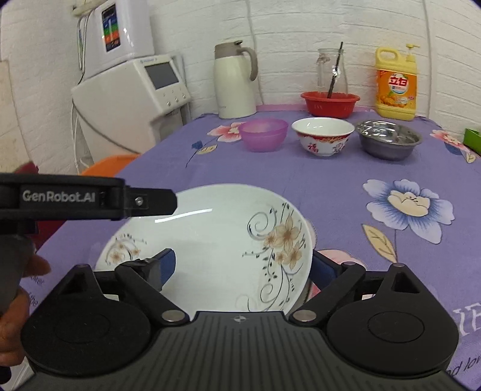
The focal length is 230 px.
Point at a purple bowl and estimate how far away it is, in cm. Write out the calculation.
Pixel: (261, 135)
Edge pixels: (240, 135), (286, 135)
Apparent span = 286 - 240 = 46 px
Real span ≈ 8.4 cm
Depth = focal length · real span / apparent span = 230 · 8.4 / 46 = 42.0 cm
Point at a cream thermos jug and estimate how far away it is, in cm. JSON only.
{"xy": [234, 76], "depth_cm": 61.3}
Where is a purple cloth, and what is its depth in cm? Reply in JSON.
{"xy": [326, 189], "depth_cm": 28.5}
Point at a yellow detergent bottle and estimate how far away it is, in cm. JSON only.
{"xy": [398, 72], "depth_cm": 46.8}
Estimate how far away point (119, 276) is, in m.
0.074
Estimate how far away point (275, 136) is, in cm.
38.7
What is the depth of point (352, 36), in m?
0.534
